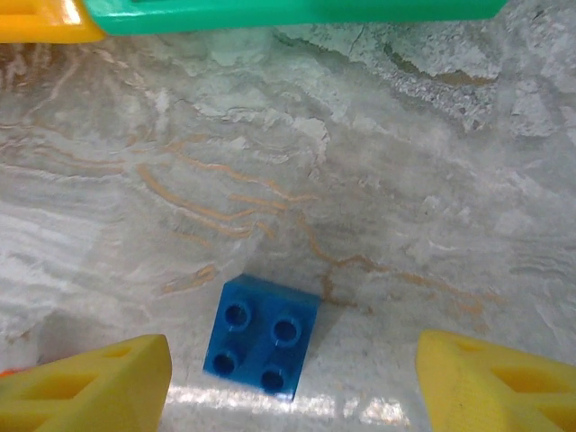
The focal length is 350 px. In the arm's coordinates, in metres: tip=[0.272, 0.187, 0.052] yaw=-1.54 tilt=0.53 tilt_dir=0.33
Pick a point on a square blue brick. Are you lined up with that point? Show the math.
Square blue brick: at (261, 336)
Where the gripper would land: (302, 332)
Offset right in the picture ≈ -0.013 m
Offset up in the picture ≈ -0.002 m
Picture right, in the arm's axes = (cos(yaw), sin(yaw)) = (cos(-1.54), sin(-1.54)) = (0.031, -1.000)
Picture up, in the arm's axes = (-sin(yaw), cos(yaw)) = (1.000, 0.031)
Move = offset right * picture right + offset up * picture up = -0.013 * (0.031, -1.000) + (-0.002) * (1.000, 0.031) = (-0.002, 0.013) m
Goal = tip + move = (0.272, 0.187) + (-0.002, 0.013) = (0.270, 0.200) m
Distance to move = sqrt((-0.002)^2 + 0.013^2) = 0.013 m
Lined up (within 0.02 m)? 0.013 < 0.02, so yes
